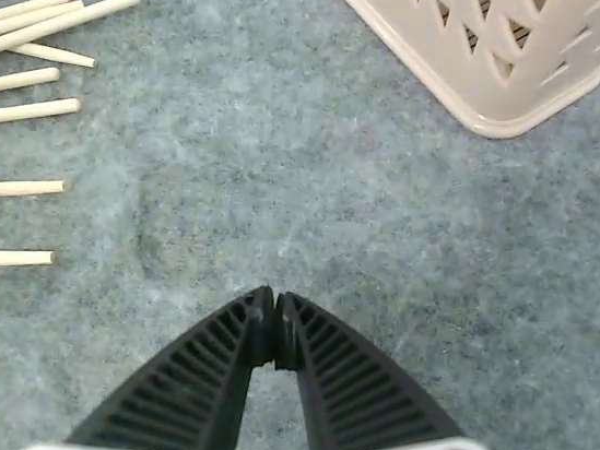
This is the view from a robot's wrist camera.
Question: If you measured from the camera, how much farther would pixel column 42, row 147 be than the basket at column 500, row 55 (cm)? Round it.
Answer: about 4 centimetres

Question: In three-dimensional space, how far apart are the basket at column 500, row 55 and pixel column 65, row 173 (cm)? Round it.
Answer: about 17 centimetres

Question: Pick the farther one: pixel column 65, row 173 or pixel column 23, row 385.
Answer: pixel column 65, row 173

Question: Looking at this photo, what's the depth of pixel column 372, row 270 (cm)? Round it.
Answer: about 17 centimetres

